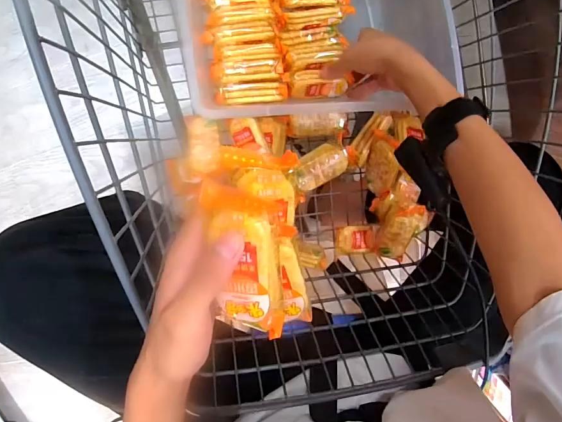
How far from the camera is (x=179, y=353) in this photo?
207 mm

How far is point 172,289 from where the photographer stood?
8.67 inches

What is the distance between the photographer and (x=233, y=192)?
0.746 ft

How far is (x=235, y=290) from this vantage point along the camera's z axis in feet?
0.76

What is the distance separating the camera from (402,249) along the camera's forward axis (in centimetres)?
52.3

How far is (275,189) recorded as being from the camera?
25.3 centimetres

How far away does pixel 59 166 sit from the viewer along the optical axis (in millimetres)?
911

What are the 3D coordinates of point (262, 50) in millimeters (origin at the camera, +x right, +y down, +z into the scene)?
(-16, -200, 465)

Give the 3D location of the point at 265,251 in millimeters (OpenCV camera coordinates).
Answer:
(-8, 23, 222)

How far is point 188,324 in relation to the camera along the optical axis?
0.20 meters

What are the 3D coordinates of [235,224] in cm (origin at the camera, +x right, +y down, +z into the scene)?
(-2.5, 0.7, 21.1)

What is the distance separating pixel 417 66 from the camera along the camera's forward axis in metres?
0.34

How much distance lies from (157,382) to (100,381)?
0.439 feet
